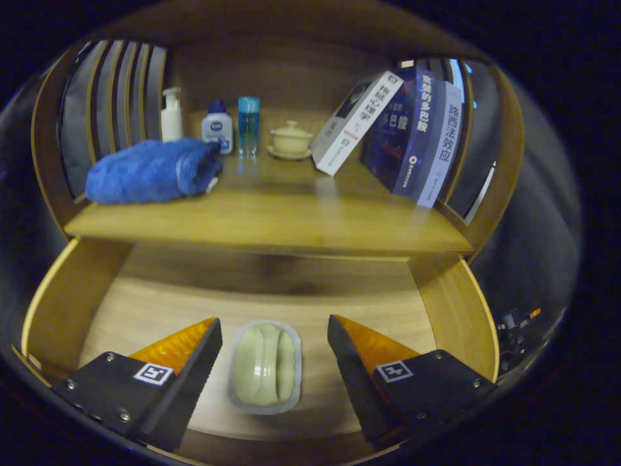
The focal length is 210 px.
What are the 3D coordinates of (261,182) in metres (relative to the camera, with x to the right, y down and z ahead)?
(-0.065, -0.081, 0.280)

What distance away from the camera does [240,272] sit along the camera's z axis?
256 mm

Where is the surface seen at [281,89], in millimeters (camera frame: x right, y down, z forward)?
(-45, -347, 344)

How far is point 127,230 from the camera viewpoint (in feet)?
0.51

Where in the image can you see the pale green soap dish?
[265,367]

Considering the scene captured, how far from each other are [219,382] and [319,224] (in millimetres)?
213

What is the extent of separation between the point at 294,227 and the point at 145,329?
0.21 meters

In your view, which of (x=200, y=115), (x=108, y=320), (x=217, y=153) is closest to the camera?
(x=108, y=320)

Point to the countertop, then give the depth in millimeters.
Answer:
(272,217), 211 millimeters

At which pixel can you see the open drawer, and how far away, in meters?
(143, 304), 0.183 meters

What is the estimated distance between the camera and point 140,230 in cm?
16.0

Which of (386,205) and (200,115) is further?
(200,115)

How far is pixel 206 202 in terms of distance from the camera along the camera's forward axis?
0.710ft

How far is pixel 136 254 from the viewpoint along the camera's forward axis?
0.24m

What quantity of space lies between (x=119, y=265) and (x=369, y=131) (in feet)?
1.77

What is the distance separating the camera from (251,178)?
0.29m

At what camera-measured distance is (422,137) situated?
249mm

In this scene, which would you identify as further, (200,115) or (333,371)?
(200,115)

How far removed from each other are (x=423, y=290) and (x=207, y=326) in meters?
0.29

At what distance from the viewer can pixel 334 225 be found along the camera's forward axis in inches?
8.49
